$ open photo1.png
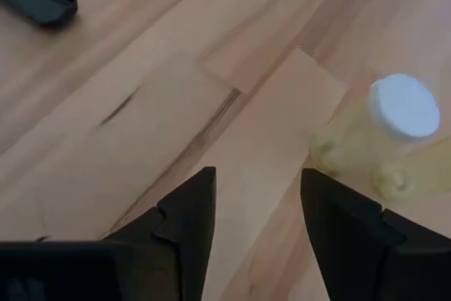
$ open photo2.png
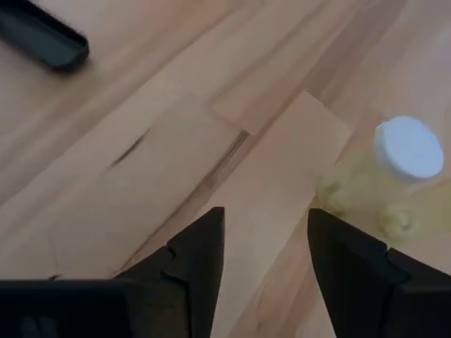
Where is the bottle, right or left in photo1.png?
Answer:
Right
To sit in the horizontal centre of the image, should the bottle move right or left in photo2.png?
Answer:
Left
